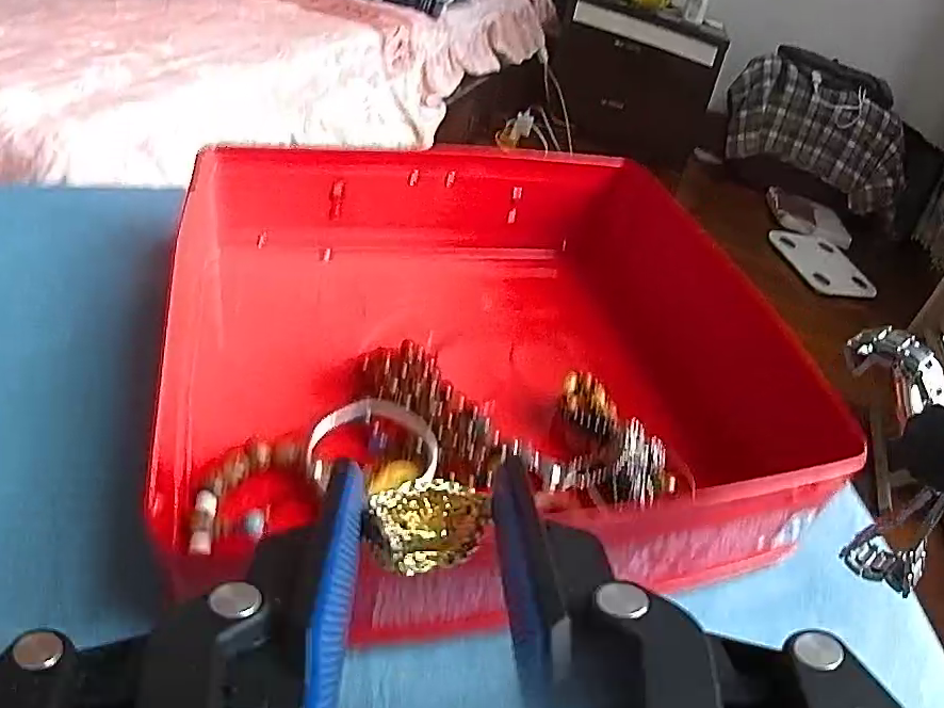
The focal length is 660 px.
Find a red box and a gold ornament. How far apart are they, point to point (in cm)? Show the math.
Red box: pixel (531, 188), depth ≈ 36.3 cm
Gold ornament: pixel (424, 531), depth ≈ 12.1 cm
Difference in the image plane ≈ 12.9 cm
Depth difference = 36.3 − 12.1 = 24.2 cm
Distance = √(difference in the image plane² + depth difference²) = √(12.9² + 24.2²) = 27.4 cm
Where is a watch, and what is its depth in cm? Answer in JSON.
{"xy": [913, 354], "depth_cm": 12.9}
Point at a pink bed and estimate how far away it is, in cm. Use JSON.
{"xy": [104, 70], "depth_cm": 68.0}
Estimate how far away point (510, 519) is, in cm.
9.9
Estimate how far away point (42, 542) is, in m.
0.20
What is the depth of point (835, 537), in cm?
25.4
